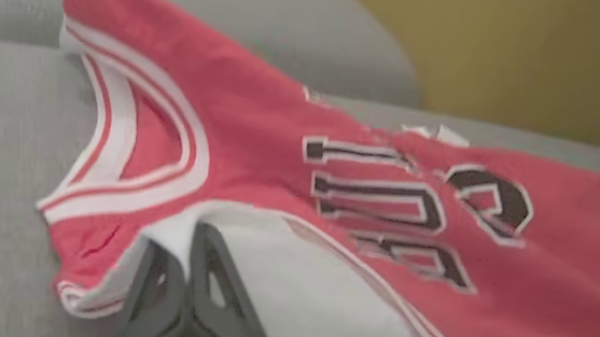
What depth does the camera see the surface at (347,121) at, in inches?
About 10.9 inches.
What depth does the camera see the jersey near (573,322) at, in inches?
About 10.6 inches.
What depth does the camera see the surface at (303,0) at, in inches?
About 26.5 inches.
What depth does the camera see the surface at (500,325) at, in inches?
About 9.9 inches.
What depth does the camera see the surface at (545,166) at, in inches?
About 14.5 inches.
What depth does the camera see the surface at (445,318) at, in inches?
About 9.4 inches.
